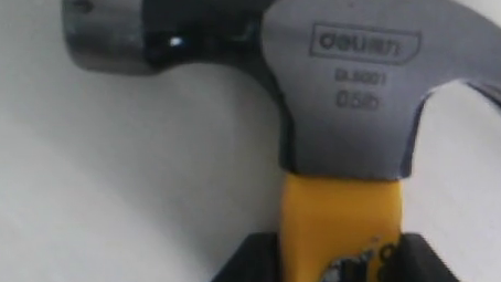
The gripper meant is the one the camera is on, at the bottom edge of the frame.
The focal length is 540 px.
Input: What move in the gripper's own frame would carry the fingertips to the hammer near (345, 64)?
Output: Right: 1 millimetre; up: 48 millimetres; back: 6 millimetres.
